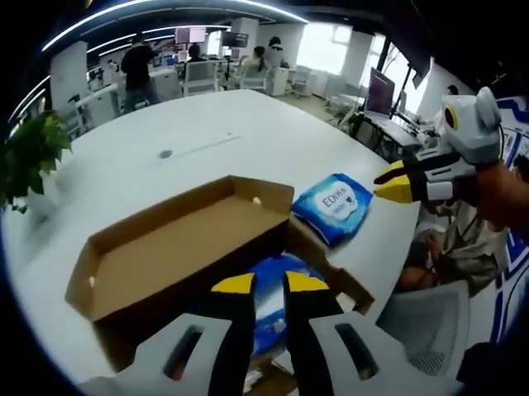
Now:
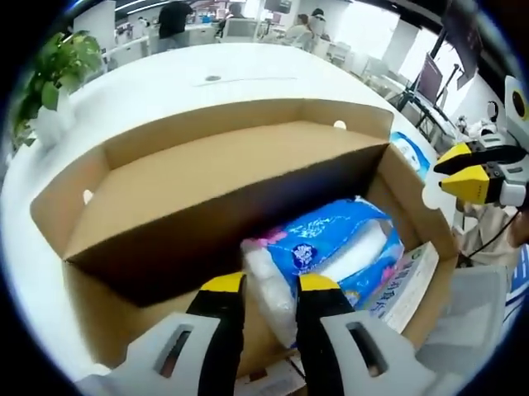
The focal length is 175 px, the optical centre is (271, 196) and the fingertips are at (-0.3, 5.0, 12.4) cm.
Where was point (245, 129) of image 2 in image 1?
[191, 214]
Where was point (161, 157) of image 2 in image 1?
[135, 246]
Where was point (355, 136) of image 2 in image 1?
[266, 213]
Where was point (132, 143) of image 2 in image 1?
[113, 236]
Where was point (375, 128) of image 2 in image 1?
[280, 204]
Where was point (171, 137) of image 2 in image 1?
[139, 229]
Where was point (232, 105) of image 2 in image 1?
[177, 196]
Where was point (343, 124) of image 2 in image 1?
[259, 200]
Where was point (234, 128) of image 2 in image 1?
[180, 215]
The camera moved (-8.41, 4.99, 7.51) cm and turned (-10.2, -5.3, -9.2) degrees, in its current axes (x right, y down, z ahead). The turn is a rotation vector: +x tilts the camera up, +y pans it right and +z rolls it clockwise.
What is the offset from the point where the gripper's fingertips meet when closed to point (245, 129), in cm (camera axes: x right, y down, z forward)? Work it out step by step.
In image 1: (191, 214)
Lens distortion: too large to triangulate
Estimated depth: about 21.8 cm
Right of the camera: about -3.3 cm
Down from the camera: about -8.8 cm
Offset = (right, down, depth) - fingertips = (-3.3, -8.8, 21.8) - (-0.3, 5.0, 12.4) = (-3.0, -13.8, 9.4) cm
If I closed now, would that point be between the fingertips? no
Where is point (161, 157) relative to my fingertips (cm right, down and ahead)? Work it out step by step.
In image 1: (135, 246)
Lens distortion: too large to triangulate
Estimated depth: about 14.9 cm
Right of the camera: about -11.1 cm
Down from the camera: about -3.9 cm
Offset = (right, down, depth) - fingertips = (-11.1, -3.9, 14.9) - (-0.3, 5.0, 12.4) = (-10.8, -8.9, 2.5) cm
If I closed now, would that point be between the fingertips? no
